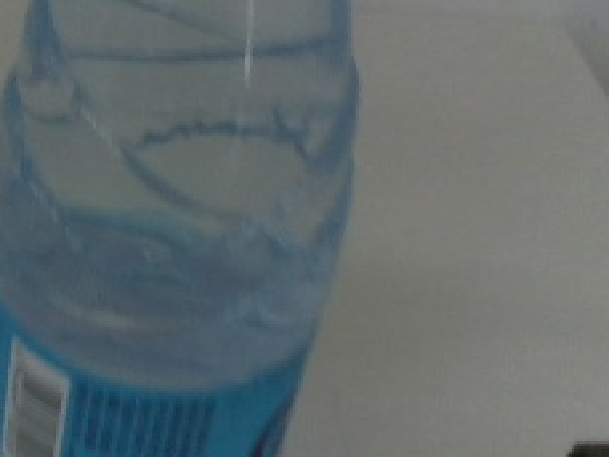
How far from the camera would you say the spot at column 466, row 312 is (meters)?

0.333 metres

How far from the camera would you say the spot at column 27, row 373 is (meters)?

0.204 metres

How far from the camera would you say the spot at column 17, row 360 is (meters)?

0.205 metres

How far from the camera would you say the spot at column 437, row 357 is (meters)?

0.317 metres

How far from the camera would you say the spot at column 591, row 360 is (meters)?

0.330 metres

